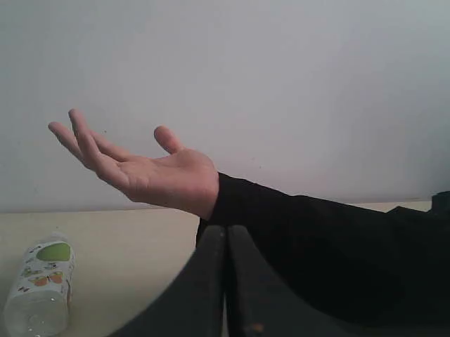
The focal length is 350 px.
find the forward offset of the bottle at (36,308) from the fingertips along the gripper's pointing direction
Roughly 7.8 in ahead of the tips.
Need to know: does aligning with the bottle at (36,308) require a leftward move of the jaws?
Yes.
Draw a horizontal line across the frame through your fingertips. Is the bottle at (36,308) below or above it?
The bottle at (36,308) appears below the fingertips in the frame.
